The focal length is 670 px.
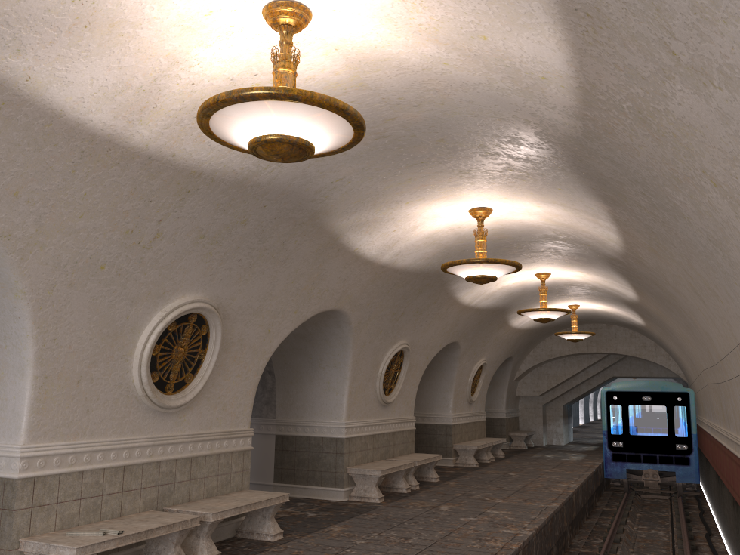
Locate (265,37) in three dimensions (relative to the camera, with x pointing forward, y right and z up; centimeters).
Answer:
(442, -69, 158)

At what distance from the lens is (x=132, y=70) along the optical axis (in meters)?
4.42

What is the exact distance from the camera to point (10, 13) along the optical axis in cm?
370

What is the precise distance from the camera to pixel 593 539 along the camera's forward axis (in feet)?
42.4

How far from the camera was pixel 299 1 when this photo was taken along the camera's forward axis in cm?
404

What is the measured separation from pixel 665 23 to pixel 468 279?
583 centimetres

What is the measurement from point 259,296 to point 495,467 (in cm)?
1021

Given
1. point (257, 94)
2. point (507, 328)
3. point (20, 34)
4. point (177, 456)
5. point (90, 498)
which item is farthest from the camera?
point (507, 328)

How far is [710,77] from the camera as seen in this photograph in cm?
265

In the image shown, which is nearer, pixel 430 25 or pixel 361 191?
pixel 430 25

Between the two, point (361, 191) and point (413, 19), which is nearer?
point (413, 19)

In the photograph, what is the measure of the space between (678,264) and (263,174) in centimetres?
414

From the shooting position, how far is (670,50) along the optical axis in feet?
9.07

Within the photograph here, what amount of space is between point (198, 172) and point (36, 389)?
2219 mm

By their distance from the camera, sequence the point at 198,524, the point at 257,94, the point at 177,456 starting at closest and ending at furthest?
the point at 257,94
the point at 198,524
the point at 177,456

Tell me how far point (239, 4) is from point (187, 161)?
5.77ft

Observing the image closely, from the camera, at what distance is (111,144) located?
4.91 m

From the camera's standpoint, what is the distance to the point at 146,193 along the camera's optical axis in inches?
218

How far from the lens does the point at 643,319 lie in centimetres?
1580

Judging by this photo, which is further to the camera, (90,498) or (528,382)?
(528,382)

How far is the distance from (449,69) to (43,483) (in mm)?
4609

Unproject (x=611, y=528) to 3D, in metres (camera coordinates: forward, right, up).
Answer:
(12.91, 4.66, -4.84)

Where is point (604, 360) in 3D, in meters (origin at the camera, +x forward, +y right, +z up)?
(22.73, 7.96, -2.82)
